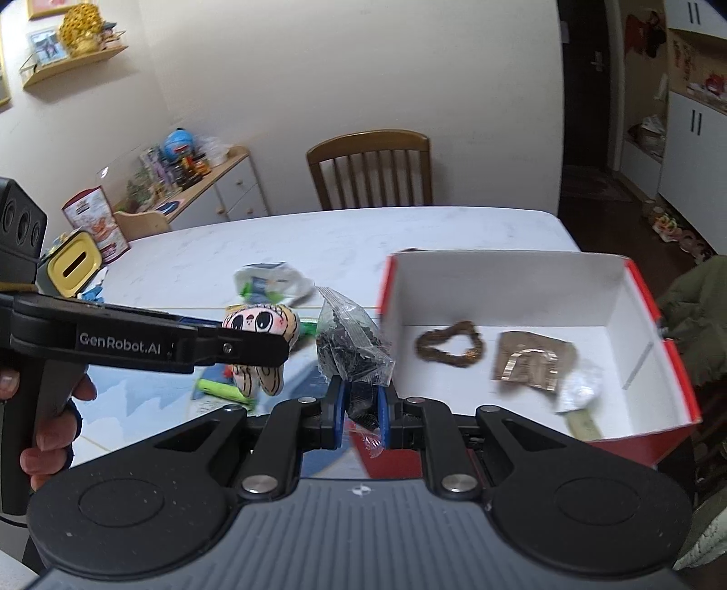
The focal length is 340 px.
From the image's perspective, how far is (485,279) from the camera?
0.358 m

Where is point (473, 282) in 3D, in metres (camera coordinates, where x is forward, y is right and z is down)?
(0.364, 0.126, -0.023)

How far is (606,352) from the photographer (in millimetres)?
328

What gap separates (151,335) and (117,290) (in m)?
0.765

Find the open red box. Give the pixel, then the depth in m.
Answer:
(636, 291), 0.267 m

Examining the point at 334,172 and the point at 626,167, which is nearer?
the point at 334,172

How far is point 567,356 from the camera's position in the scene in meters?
0.307

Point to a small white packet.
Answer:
[582, 390]

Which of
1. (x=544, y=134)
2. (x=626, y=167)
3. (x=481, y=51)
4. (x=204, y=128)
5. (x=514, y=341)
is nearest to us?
(x=514, y=341)

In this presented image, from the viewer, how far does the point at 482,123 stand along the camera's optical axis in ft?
3.560

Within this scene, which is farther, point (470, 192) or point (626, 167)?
point (626, 167)

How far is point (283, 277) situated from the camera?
18.79 inches

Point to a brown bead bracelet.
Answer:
[450,347]

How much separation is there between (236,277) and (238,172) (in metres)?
0.923

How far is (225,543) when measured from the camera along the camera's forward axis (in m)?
0.039

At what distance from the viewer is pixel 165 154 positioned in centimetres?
115.8

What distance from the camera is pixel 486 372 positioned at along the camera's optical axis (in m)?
0.353

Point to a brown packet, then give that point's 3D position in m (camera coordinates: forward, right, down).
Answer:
(534,359), at (0.302, 0.172, 0.055)

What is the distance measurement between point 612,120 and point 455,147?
7.176 feet

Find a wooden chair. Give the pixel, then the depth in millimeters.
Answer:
(370, 168), 1211 millimeters

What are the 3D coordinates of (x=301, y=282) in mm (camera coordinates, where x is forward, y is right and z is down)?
(490, -85, -31)

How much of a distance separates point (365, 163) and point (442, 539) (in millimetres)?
1280
